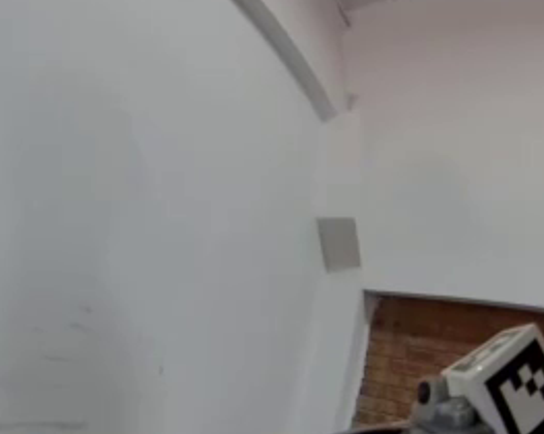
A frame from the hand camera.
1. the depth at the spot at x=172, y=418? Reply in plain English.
0.55 meters, roughly.
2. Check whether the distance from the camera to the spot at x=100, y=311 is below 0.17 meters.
nope
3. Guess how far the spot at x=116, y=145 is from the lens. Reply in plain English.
About 0.52 meters.
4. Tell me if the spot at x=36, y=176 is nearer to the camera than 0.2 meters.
nope
